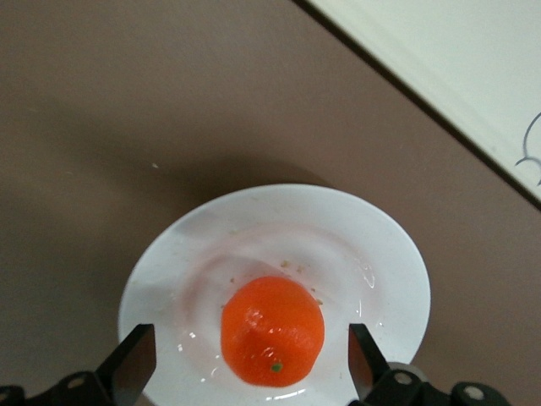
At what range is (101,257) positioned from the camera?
0.775ft

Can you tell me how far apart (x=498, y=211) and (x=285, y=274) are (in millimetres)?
181

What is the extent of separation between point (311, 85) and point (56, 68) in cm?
15.3

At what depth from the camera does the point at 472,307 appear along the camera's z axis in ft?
0.98

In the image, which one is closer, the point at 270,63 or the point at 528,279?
the point at 270,63

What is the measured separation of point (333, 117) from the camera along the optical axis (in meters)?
0.22

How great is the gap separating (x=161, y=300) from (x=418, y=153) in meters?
0.21

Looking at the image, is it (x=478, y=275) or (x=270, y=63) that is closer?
(x=270, y=63)

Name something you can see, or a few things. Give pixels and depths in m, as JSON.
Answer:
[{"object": "plate", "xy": [170, 245], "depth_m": 0.211}, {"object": "orange", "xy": [272, 331], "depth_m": 0.194}]

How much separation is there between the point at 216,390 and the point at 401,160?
0.788 feet

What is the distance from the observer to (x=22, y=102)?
0.637 ft

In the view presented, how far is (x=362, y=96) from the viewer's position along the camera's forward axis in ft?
0.72

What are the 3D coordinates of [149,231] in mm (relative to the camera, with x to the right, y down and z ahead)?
(-89, 18, 234)

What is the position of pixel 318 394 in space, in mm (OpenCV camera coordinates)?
(39, 161, 279)

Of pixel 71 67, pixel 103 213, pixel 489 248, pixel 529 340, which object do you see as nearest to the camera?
pixel 71 67

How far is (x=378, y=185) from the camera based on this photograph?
24.2 centimetres

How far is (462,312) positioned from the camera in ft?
0.98

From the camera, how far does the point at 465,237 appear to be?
269 millimetres
